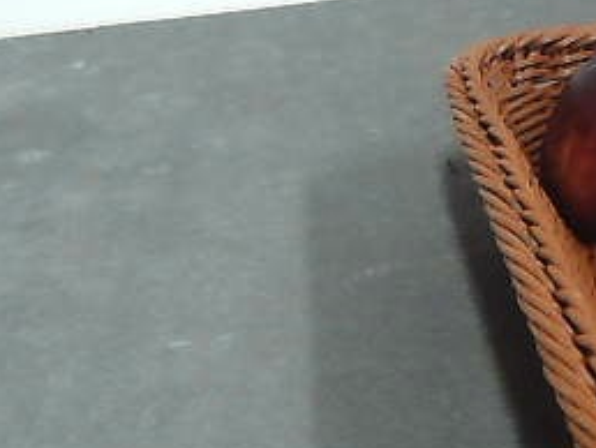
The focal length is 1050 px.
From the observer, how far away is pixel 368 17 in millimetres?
684

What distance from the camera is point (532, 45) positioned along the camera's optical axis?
0.43 metres

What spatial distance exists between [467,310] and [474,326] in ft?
0.03

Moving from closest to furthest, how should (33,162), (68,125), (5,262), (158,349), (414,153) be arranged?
(158,349)
(5,262)
(414,153)
(33,162)
(68,125)

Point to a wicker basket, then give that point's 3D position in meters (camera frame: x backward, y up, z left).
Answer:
[583, 299], at (-0.268, -0.019, -0.071)

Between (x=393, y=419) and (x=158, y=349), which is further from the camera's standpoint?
(x=158, y=349)

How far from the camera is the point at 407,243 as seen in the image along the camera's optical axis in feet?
1.37

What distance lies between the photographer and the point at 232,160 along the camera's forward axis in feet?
1.66

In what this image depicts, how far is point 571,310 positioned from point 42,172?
325 millimetres

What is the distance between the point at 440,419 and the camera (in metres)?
0.32

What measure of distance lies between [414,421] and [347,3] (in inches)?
17.45

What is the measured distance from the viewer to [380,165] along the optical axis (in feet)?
1.59

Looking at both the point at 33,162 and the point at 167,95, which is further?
the point at 167,95

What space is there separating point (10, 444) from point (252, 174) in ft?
0.66

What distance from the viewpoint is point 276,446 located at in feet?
1.04

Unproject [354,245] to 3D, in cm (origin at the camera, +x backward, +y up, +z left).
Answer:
(-42.1, -0.9, -2.2)

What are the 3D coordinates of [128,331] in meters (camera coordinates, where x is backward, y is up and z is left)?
(-0.381, -0.039, 0.062)

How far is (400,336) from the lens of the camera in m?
0.36
